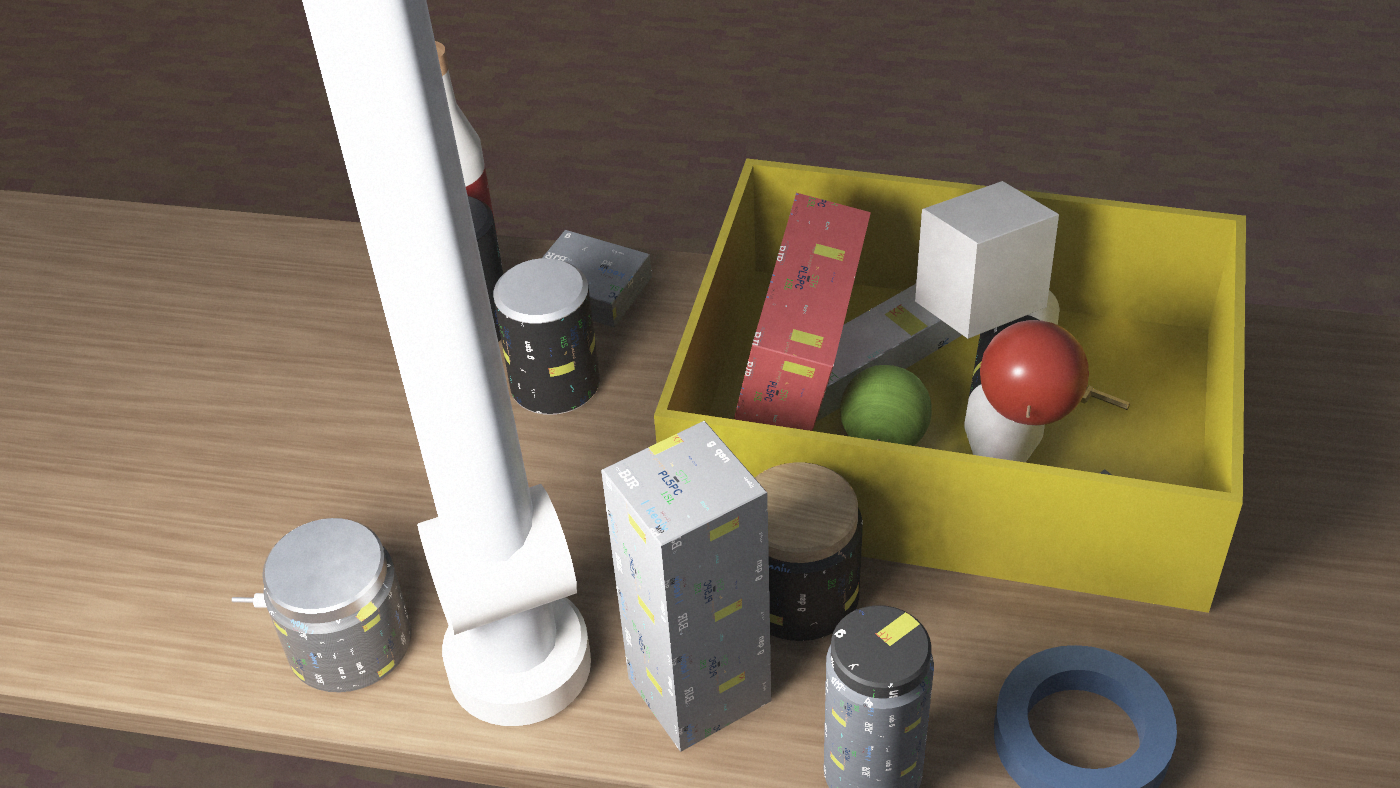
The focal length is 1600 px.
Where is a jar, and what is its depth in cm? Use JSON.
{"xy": [336, 604], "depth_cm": 105.3}
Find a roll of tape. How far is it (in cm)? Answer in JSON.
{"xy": [1092, 678], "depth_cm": 108.0}
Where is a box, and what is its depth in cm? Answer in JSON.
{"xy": [803, 314], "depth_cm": 117.1}
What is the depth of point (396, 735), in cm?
109.1
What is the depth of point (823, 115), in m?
2.96
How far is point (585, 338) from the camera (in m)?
1.26
